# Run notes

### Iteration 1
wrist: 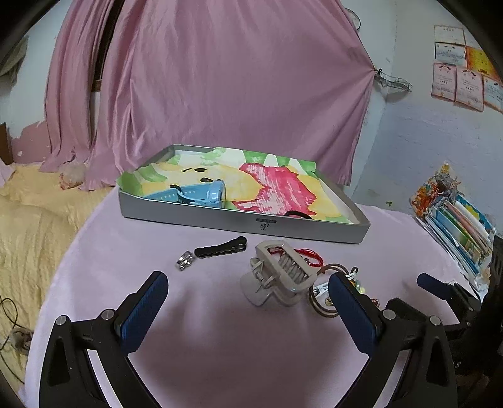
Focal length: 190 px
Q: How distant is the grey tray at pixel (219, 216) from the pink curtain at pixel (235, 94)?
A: about 880 millimetres
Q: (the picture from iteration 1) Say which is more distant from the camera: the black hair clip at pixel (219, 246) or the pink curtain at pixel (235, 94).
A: the pink curtain
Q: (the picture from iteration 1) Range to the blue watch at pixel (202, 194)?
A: about 217 millimetres

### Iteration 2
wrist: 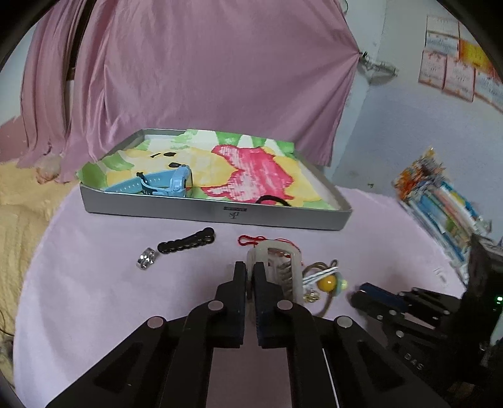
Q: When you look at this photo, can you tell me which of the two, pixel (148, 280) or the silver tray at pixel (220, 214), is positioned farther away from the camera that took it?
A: the silver tray at pixel (220, 214)
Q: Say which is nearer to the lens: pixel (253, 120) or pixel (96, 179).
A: pixel (96, 179)
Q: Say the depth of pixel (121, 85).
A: about 573 millimetres
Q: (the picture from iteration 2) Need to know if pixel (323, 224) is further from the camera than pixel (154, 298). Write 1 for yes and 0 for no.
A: 1
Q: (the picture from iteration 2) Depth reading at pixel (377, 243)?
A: about 265 millimetres
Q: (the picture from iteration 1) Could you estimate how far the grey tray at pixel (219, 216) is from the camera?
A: about 211 millimetres
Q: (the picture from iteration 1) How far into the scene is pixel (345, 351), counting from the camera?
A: about 125 millimetres
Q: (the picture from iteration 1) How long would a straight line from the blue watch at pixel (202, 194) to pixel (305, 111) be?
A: about 987 millimetres
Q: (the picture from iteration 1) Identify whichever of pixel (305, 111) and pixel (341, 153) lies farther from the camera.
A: pixel (341, 153)
